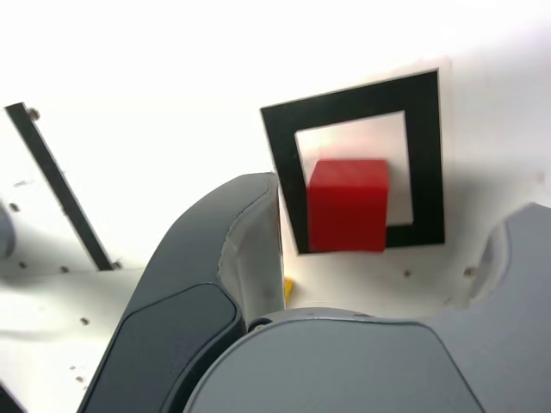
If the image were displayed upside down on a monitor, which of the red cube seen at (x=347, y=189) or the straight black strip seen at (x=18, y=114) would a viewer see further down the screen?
The straight black strip
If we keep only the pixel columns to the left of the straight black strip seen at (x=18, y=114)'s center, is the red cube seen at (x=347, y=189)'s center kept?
No
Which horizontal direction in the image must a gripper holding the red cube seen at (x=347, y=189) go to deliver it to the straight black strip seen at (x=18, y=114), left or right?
Left
